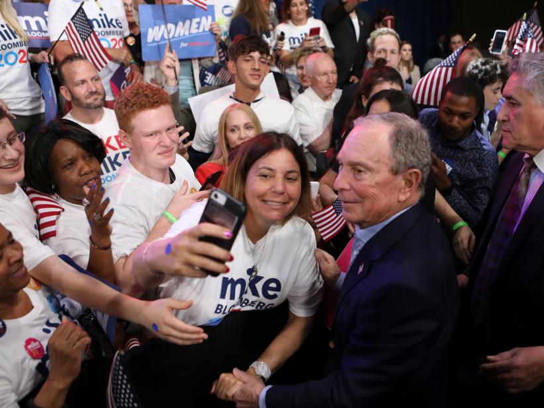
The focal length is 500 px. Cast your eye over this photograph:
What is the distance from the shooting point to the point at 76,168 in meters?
2.67

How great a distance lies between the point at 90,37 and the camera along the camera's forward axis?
4198 millimetres

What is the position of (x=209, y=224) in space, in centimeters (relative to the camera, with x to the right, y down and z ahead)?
(-17, 6, 137)

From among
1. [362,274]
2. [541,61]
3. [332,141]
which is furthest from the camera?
[332,141]

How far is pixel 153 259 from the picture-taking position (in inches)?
67.2

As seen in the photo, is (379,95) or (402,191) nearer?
(402,191)

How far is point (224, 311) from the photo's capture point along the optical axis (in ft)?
7.03

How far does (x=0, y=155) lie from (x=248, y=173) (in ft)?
3.69

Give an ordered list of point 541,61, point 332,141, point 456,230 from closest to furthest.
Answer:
point 541,61, point 456,230, point 332,141

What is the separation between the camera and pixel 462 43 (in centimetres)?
937

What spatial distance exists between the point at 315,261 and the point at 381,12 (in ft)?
20.8

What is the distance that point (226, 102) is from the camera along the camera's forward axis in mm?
4261

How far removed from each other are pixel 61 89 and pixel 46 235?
5.43 feet

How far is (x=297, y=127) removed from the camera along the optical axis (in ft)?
14.9

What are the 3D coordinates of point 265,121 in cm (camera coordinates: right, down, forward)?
(-5, -71, 431)

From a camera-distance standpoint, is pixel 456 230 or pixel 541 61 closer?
pixel 541 61

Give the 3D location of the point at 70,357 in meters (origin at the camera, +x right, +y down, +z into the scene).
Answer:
(-0.72, 0.55, 1.77)

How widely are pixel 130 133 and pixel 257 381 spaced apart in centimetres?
145

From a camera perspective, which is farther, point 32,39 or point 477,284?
point 32,39

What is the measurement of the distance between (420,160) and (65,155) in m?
1.84

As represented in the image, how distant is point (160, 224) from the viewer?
2.37 metres

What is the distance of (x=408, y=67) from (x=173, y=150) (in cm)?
617

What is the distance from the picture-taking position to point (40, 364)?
186 centimetres
